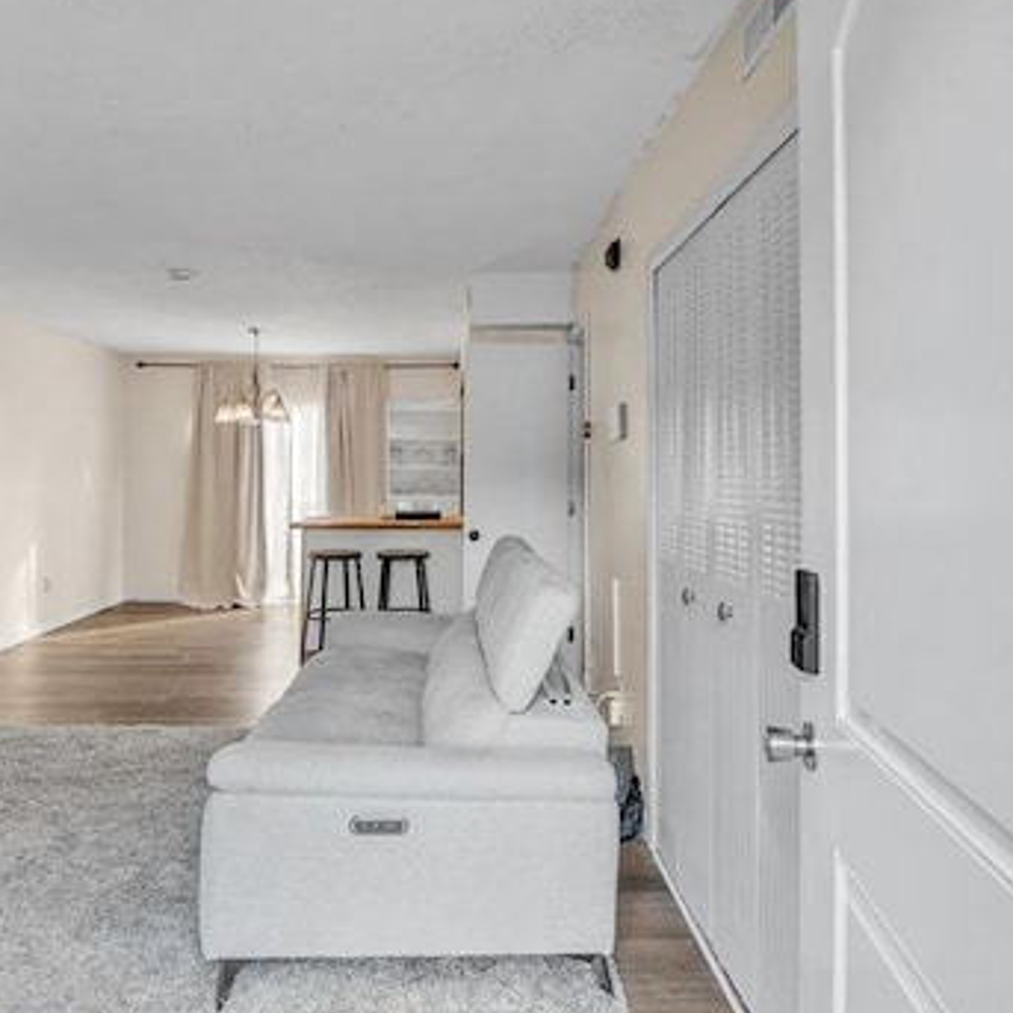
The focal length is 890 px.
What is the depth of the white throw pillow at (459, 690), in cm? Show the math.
Edge pixels: (468, 612), (468, 751)
Actual size: about 34.2 cm
Size in pixels = 751 - 612 = 139 px
Depth = focal length * actual size / size in pixels = 890 * 34.2 / 139 = 219.0 cm
